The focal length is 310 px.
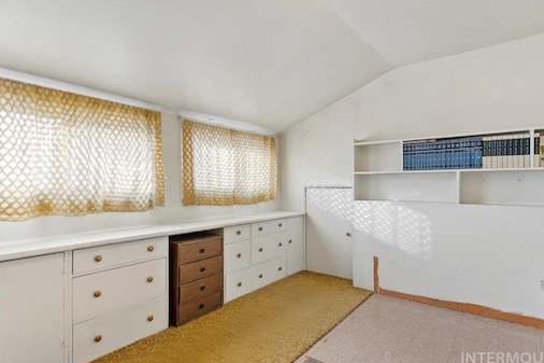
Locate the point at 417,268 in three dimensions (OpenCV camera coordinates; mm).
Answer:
(1429, 865, 3155)

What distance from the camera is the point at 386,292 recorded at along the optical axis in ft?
10.9

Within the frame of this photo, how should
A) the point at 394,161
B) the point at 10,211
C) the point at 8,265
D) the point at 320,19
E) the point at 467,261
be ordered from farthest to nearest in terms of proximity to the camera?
1. the point at 394,161
2. the point at 467,261
3. the point at 320,19
4. the point at 10,211
5. the point at 8,265

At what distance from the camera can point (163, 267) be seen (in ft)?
7.89

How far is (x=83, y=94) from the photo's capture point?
2.29 m

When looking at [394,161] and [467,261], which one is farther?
[394,161]

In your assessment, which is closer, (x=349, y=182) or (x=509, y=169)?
(x=509, y=169)

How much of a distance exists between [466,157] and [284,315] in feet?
7.24

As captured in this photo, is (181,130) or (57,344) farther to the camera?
(181,130)

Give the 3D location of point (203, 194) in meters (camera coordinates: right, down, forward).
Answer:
(-0.76, 0.14, 3.34)

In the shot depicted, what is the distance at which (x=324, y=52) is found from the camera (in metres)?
2.81

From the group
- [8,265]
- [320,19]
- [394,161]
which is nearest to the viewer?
[8,265]

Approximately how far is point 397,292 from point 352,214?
96 cm

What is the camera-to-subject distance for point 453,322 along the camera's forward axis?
8.83 feet

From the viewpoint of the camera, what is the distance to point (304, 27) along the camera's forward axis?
2.40 metres

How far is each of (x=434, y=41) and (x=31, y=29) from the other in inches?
122

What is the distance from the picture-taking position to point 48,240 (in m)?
2.02

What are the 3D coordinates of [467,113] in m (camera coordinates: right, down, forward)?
(1.90, -0.66, 3.20)

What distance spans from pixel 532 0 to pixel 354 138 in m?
1.85

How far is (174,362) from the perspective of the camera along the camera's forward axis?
1.96m

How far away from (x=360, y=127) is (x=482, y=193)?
4.54 feet

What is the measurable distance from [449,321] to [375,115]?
7.19ft

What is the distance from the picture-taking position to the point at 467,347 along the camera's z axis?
2286mm
